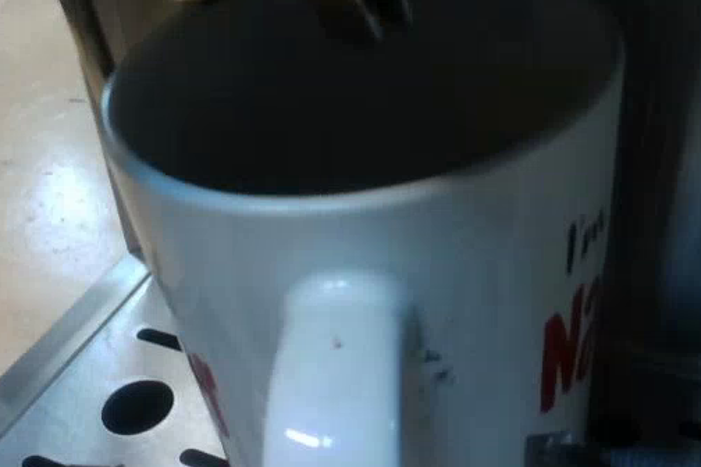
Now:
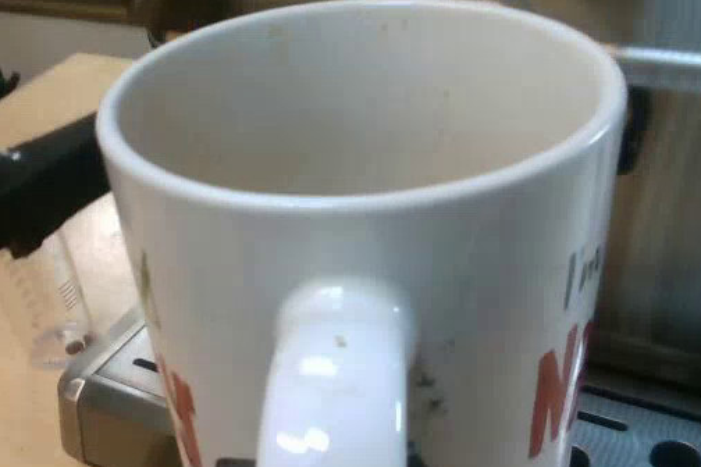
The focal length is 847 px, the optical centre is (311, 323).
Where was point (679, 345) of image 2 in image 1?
out of view
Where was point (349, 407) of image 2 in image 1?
moved
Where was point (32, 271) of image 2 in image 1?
out of view
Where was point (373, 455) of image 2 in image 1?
moved
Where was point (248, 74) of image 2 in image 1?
out of view
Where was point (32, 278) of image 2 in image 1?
out of view
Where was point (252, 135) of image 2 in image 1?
out of view
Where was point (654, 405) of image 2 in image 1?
out of view
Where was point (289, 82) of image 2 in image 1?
out of view
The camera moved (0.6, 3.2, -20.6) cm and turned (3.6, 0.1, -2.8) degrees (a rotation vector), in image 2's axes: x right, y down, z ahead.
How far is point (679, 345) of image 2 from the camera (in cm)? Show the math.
Same point in image 1: out of view, so can't triangulate
Depth ≈ 36.2 cm
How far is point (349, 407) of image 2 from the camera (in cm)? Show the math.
Same point in image 1: it moved, so can't triangulate
Depth ≈ 9.6 cm
